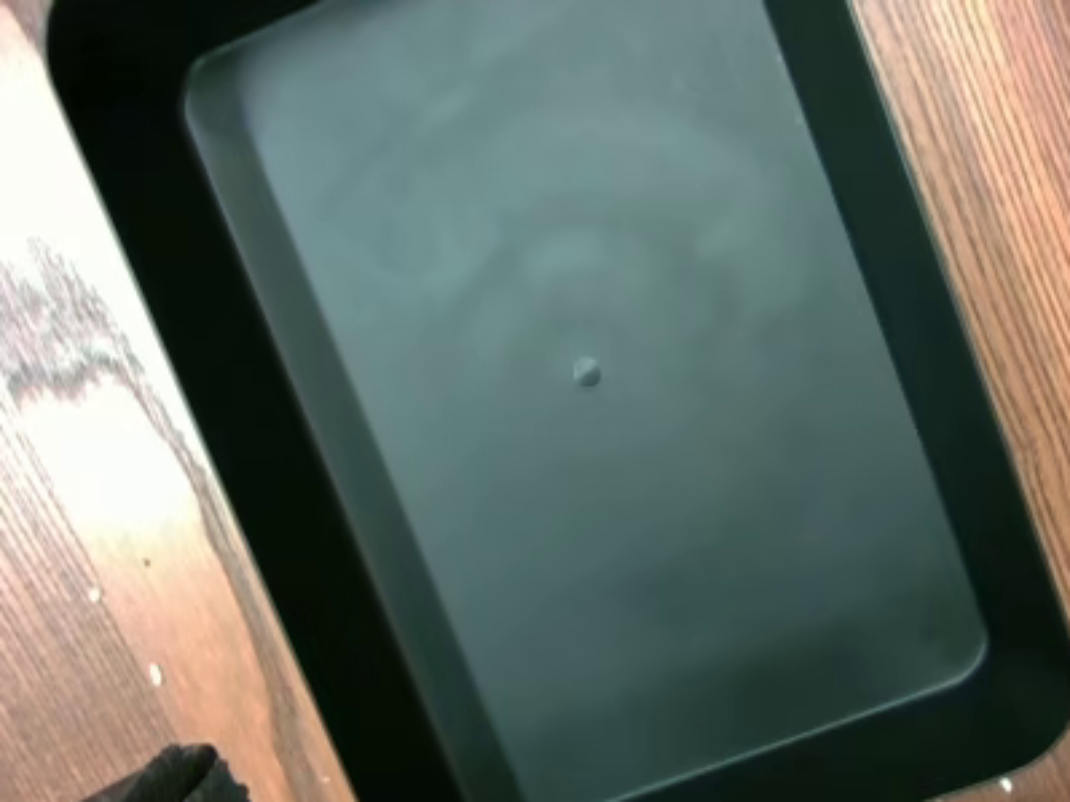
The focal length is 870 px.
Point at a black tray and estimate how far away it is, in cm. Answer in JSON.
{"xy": [580, 374], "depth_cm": 25.6}
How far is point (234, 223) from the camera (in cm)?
25.6
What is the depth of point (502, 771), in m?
0.270
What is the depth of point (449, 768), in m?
0.269
